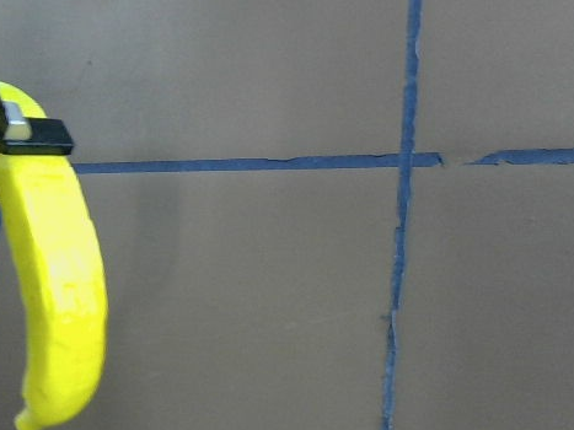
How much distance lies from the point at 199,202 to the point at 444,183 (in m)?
0.195

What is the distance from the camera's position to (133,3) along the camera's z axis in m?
0.553

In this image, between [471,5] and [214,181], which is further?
[214,181]

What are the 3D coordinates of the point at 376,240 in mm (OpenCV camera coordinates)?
(62, 17, 397)

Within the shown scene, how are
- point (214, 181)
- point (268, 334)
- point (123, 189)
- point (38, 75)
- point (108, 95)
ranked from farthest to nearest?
point (38, 75) > point (108, 95) > point (123, 189) > point (214, 181) > point (268, 334)

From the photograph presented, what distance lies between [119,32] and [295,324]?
341 mm

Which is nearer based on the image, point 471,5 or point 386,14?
point 471,5

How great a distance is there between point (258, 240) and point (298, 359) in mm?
93

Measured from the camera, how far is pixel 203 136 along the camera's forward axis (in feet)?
1.572

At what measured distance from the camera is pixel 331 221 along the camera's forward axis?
16.30 inches

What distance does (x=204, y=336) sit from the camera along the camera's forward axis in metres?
0.435

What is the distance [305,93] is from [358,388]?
8.81 inches

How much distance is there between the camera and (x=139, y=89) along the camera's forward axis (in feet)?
1.714

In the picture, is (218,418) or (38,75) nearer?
(218,418)

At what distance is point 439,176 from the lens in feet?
1.276

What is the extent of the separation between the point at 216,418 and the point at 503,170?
26.5cm

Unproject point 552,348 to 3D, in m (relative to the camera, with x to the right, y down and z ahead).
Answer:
(0.156, 0.078, 0.339)

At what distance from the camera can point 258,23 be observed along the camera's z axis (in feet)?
1.584

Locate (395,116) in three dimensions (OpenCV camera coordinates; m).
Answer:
(0.079, -0.072, 0.412)

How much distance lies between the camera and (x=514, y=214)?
0.364 m

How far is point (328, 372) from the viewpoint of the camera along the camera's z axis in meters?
0.390

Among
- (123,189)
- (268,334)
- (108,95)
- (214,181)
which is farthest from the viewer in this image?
(108,95)

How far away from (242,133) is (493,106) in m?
0.193
